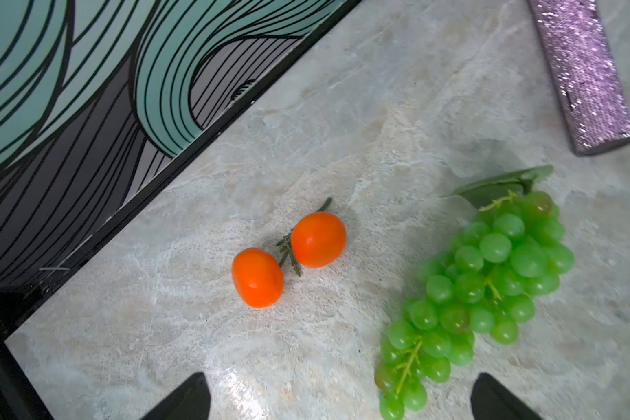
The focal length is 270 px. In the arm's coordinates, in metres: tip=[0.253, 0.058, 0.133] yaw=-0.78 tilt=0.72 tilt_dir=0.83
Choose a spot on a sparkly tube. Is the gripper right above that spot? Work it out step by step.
Sparkly tube: pixel (580, 61)
Spot straight below the gripper: (342, 339)
Offset right in the image ≈ 0.199 m
Offset up in the image ≈ 0.207 m
Image right, in the arm's axes = (cos(yaw), sin(yaw)) = (cos(-0.78), sin(-0.78)) = (0.711, -0.703)
Image up, in the arm's axes = (-sin(yaw), cos(yaw)) = (0.703, 0.711)
Move = offset right · image right + offset up · image up = 0.199 · (0.711, -0.703) + 0.207 · (0.703, 0.711) = (0.287, 0.007) m
Goal = tip + move = (0.253, 0.058) + (0.287, 0.007) = (0.540, 0.065) m
Distance to move = √(0.287² + 0.007²) = 0.287 m
Lined up (within 0.02 m)? 0.287 ≥ 0.02, so no
